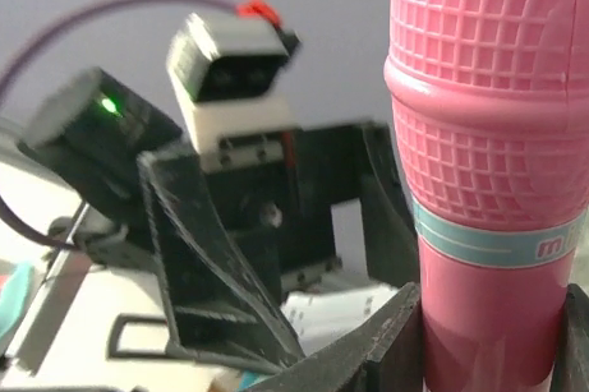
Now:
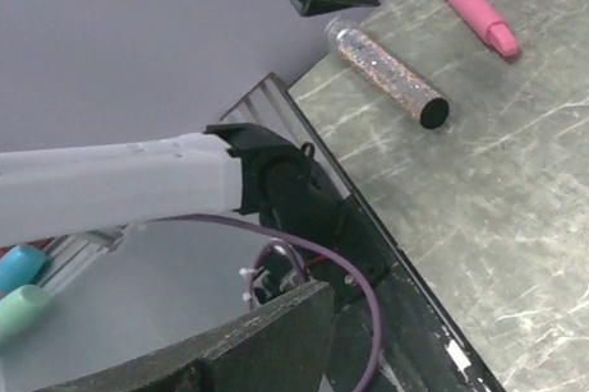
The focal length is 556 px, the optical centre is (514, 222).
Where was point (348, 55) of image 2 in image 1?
hidden
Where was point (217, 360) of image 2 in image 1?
on the gripper
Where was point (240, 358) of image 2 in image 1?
on the gripper
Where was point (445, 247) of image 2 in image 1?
out of view
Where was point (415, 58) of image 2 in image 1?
out of view
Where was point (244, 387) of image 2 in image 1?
on the gripper
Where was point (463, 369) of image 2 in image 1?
out of view
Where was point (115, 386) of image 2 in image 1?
on the gripper
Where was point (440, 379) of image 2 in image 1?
out of view
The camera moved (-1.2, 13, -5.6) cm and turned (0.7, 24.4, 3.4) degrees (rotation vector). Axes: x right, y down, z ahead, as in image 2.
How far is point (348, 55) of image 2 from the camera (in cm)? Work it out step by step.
Match in image 1: hidden, so can't triangulate
Depth by eye ≈ 65.9 cm
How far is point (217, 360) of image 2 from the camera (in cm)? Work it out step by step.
Match in image 1: it moves with the camera, so can't triangulate
Depth by eye ≈ 9.2 cm
